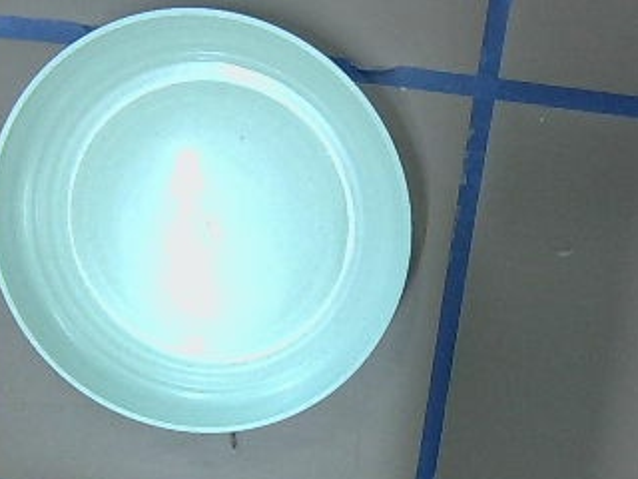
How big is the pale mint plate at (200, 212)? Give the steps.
True size: about 19.5 cm
Edge pixels: (45, 67), (351, 374)
Size in the image = sqrt((351 - 45)^2 + (374 - 67)^2) = 433 px
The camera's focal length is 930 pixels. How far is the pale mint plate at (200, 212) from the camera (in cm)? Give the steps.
Distance from the camera = focal length * true size / size in the image = 930 * 19.5 / 433 = 41.9 cm
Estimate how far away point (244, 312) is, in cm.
45.7
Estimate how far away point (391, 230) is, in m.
0.433
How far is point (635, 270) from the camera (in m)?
0.455
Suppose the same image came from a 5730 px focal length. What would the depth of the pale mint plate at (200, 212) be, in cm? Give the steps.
Distance from the camera = focal length * true size / size in the image = 5730 * 19.5 / 433 = 258.0 cm
